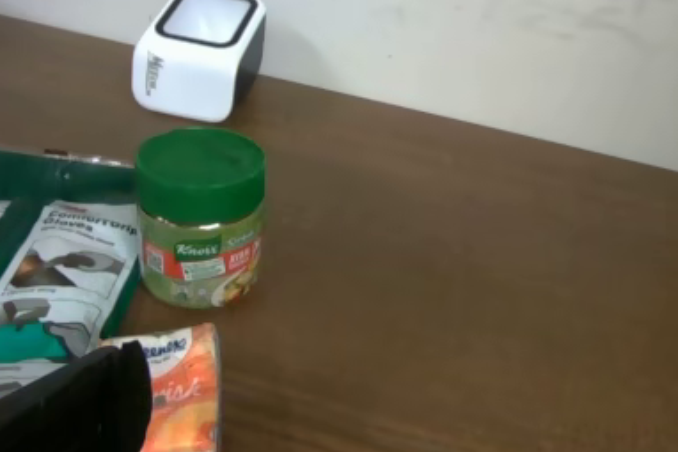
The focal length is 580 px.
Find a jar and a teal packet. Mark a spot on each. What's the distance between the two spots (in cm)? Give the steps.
Jar: pixel (201, 165), depth: about 30.2 cm
Teal packet: pixel (16, 236), depth: about 32.2 cm
Gap in the image plane: about 11.9 cm
Depth gap = 32.2 - 30.2 = 2.0 cm
Total distance = sqrt(gap in the image plane^2 + depth gap^2) = sqrt(11.9^2 + 2.0^2) = 12.1 cm
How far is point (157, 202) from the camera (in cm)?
29.2
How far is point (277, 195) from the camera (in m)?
0.442
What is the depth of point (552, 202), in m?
0.515
